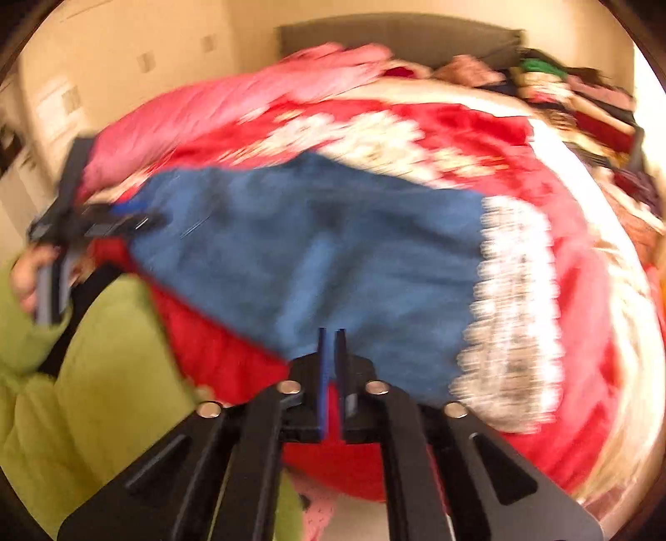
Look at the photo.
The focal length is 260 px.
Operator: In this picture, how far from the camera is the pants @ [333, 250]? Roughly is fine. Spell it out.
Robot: twenty-two centimetres
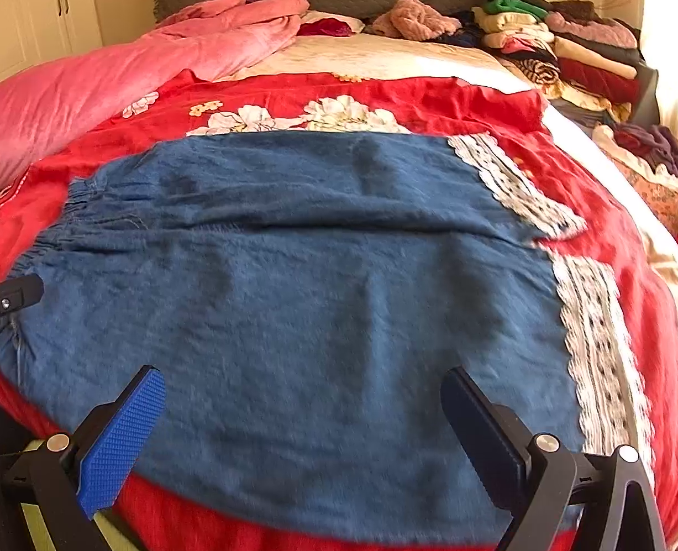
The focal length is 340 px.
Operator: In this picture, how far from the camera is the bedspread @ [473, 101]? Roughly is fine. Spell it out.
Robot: forty-six centimetres
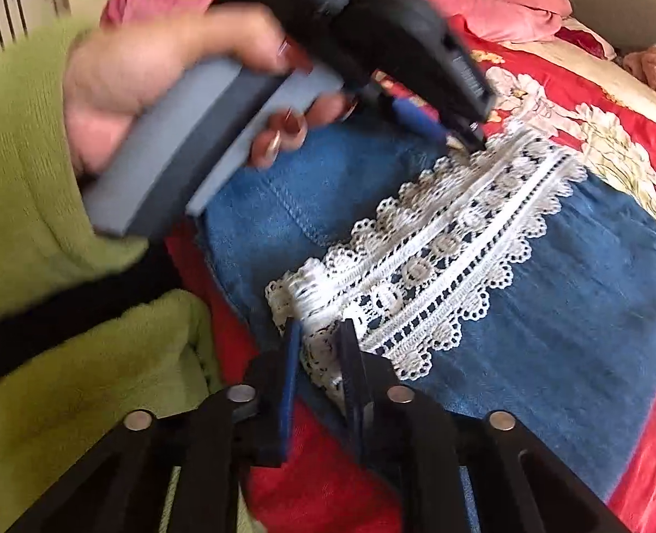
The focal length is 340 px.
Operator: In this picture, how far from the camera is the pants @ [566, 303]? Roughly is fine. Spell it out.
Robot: thirteen centimetres
